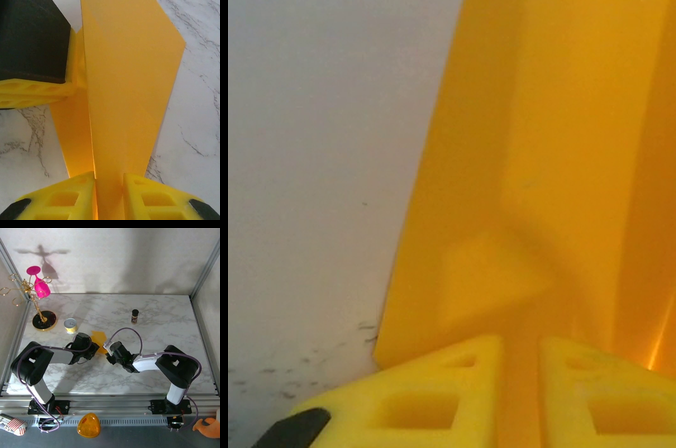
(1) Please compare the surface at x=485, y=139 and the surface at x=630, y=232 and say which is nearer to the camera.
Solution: The surface at x=485, y=139, by the look of it.
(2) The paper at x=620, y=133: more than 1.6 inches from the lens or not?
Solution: yes
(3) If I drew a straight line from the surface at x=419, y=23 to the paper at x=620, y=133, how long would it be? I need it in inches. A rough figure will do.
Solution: Best guess: 2 inches.
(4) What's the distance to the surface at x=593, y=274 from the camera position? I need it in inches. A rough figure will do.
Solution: I'd say 4 inches.
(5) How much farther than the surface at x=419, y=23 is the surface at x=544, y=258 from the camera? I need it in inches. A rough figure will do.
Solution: Roughly 1 inch farther from the camera.
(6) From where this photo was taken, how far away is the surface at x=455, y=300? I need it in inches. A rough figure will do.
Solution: 3 inches or so.
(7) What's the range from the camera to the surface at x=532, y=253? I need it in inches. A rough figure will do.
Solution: Its depth is about 3 inches.
